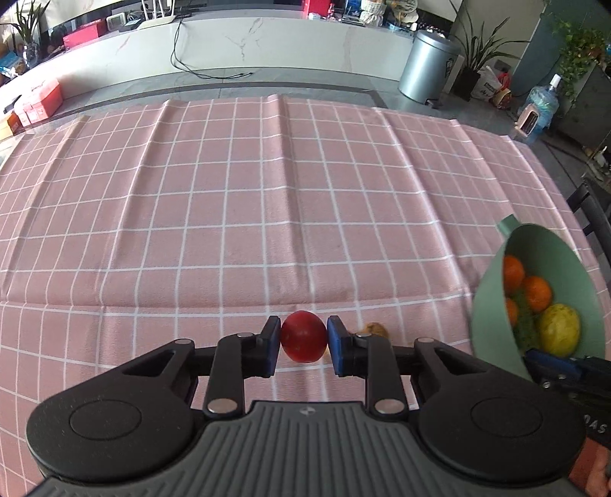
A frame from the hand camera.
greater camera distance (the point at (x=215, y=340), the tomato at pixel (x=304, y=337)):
the point at (x=215, y=340)
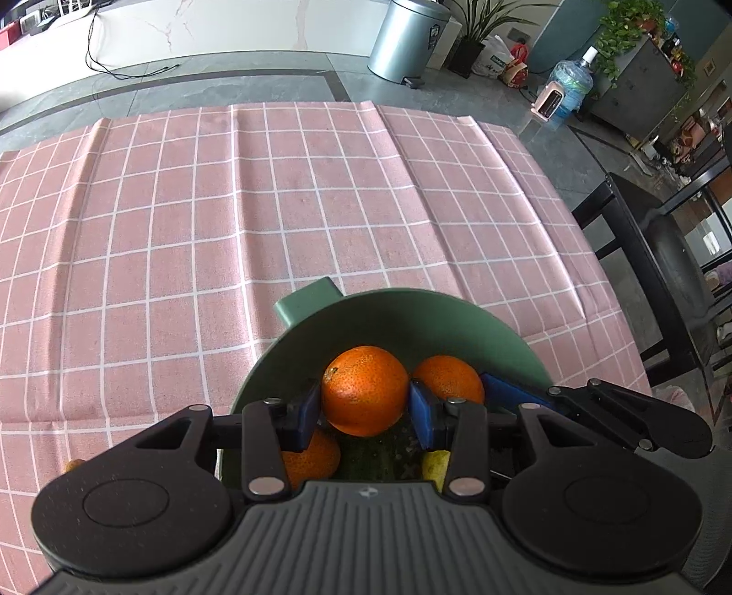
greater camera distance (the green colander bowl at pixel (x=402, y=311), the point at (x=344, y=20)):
the point at (x=344, y=20)
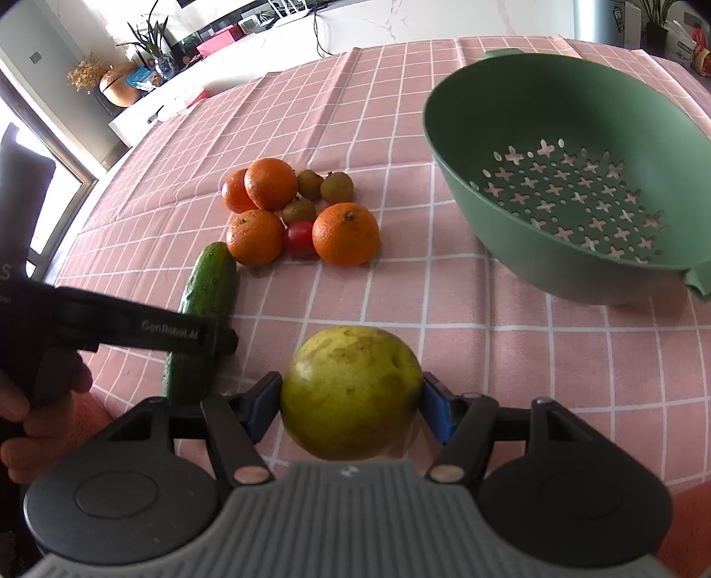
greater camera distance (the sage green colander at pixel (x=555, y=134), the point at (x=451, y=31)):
the point at (x=451, y=31)
